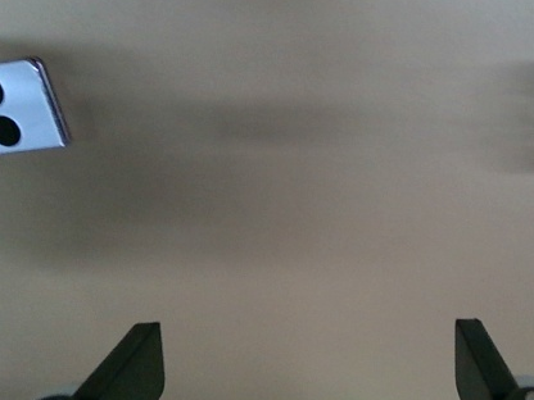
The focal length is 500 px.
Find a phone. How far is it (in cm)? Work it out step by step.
Position in the image: (12, 95)
Edges: (0, 62), (32, 149)
Span in the image = sqrt((32 - 0)**2 + (149 - 62)**2) = 93 px
Actual span ~ 8.4 cm
Distance = focal length * actual span / span in the image = 500 * 8.4 / 93 = 45.2 cm
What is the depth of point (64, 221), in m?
0.519
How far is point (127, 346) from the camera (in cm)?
13.1
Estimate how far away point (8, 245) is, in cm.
53.9
